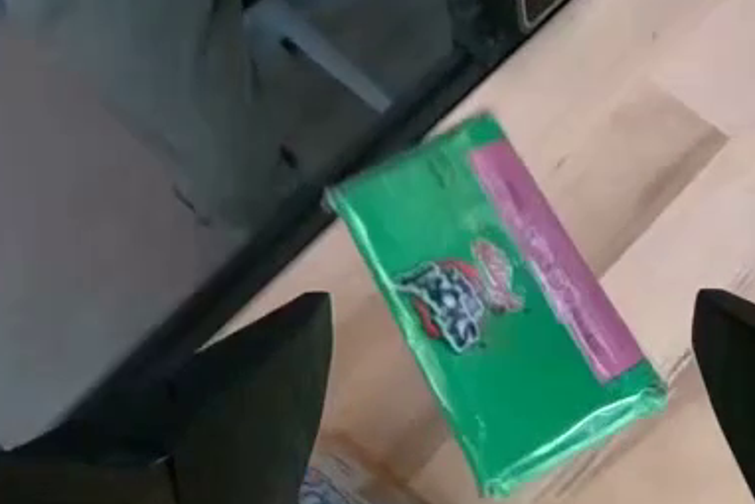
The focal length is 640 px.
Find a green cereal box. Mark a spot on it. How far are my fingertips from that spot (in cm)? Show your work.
Where the fingertips would meet: pixel (520, 318), depth ≈ 10.9 cm
Green cereal box: pixel (495, 315), depth ≈ 13.5 cm
Ahead = object depth − fingertip depth = 13.5 − 10.9 = 2.6 cm
Right of the fingertips ≈ -0.3 cm
Down from the fingertips ≈ 0.4 cm
Straight-line distance = √(ahead² + right² + down²) = √(2.6² + (-0.3)² + 0.4²) = 2.6 cm
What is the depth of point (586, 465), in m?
0.23
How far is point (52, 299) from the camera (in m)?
1.06
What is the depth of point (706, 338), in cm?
10.0
